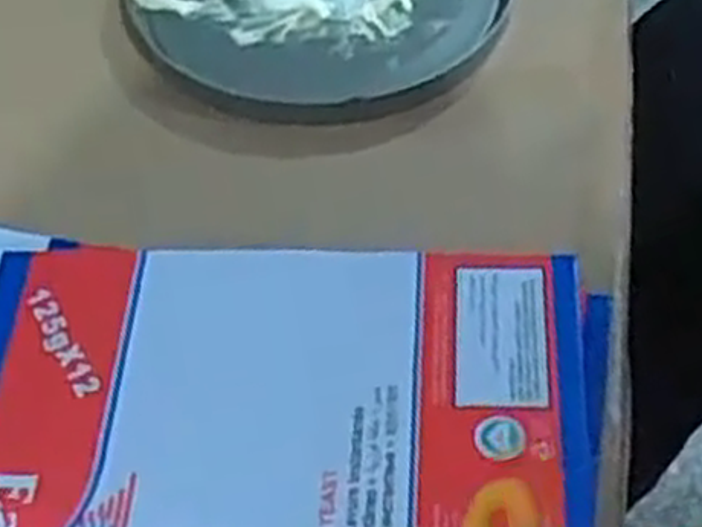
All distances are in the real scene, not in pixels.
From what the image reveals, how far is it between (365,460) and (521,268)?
0.304 feet

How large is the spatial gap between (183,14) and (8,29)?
0.37 meters

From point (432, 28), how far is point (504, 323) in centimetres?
17.0

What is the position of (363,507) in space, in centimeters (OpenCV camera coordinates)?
(0.4, 7.4, 35.8)

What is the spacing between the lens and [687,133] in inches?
20.58

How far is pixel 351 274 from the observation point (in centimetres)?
41.8

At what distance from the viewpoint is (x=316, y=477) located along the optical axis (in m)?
0.37

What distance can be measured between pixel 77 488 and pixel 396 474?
0.10 m

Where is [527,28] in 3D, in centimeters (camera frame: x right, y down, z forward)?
(7.6, -10.0, 51.9)

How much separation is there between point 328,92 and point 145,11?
0.314 feet

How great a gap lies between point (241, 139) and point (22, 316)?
0.12m

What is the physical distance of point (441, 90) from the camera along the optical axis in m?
0.49

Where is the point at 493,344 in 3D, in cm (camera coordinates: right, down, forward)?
(4.7, 2.7, 39.5)

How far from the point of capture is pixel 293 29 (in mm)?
521

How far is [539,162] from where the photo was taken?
1.576 feet

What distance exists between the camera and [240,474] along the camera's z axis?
372 mm

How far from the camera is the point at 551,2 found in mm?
530

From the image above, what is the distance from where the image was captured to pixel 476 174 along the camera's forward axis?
0.48 metres
